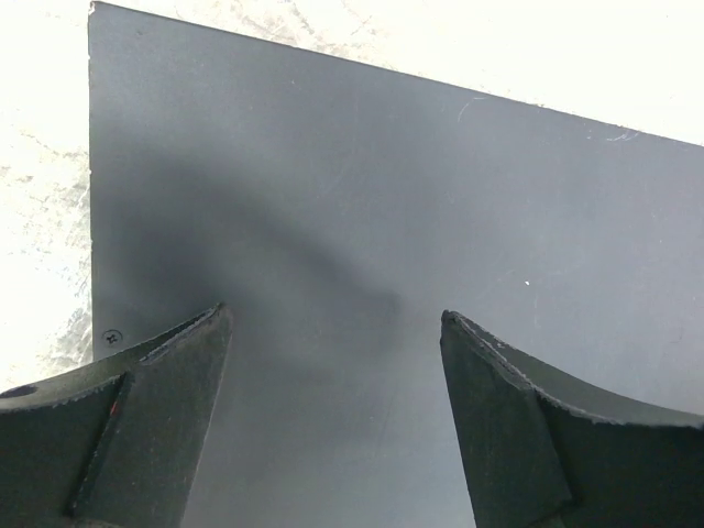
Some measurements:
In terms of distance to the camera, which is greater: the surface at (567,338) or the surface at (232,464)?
surface at (567,338)
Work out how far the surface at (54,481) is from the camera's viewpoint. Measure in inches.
2.5
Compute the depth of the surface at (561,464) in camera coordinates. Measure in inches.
2.6
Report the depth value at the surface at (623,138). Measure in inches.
9.0
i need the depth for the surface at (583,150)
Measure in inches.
8.5
